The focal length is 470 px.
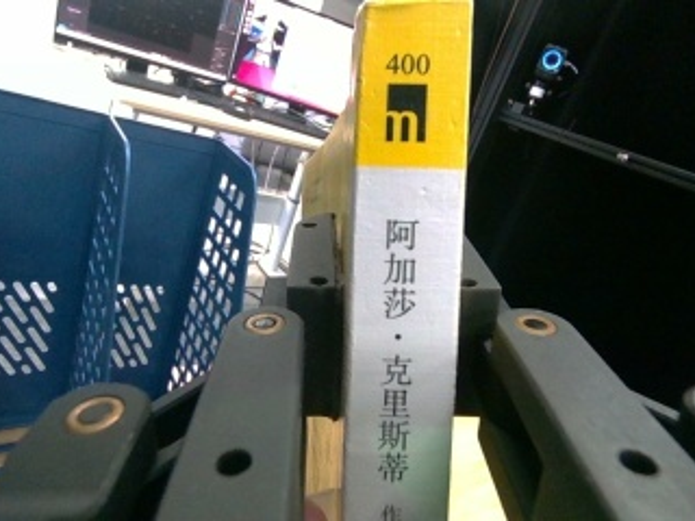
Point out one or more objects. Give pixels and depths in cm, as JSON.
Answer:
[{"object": "blue file rack", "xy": [22, 248], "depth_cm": 33.3}]

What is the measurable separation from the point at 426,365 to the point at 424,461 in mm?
16

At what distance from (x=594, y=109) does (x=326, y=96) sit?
100.4 cm

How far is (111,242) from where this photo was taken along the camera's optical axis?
0.289 m

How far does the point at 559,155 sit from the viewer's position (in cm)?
142.0

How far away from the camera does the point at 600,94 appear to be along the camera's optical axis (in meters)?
1.338

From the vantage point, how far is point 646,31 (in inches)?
49.34

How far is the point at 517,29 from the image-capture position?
4.578ft

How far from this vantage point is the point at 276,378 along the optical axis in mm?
64

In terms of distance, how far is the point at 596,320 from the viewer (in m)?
1.334

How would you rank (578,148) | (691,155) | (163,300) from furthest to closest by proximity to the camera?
1. (578,148)
2. (691,155)
3. (163,300)

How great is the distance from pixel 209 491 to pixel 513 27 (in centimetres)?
162.3

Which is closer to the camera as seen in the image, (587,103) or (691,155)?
(691,155)

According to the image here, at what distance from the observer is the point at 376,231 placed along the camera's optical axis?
2.80 inches

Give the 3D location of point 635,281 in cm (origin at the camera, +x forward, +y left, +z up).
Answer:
(124.6, -76.1, -5.5)

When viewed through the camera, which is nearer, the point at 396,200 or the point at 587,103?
the point at 396,200

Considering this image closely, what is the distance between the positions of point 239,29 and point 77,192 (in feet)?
5.297

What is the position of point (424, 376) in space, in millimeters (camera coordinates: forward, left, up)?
(74, -12, -18)
